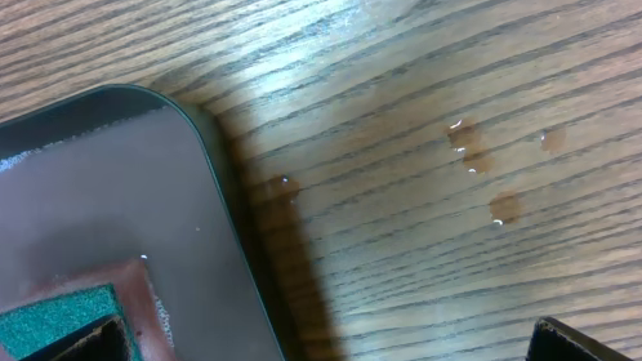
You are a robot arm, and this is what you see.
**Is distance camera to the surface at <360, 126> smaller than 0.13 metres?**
no

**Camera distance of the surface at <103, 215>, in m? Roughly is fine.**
about 0.18 metres

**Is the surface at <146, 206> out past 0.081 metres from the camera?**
yes

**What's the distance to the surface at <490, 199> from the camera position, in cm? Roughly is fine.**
about 17 centimetres

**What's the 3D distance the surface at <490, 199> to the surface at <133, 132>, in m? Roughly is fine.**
about 0.14 metres

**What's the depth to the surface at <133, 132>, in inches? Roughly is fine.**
about 7 inches

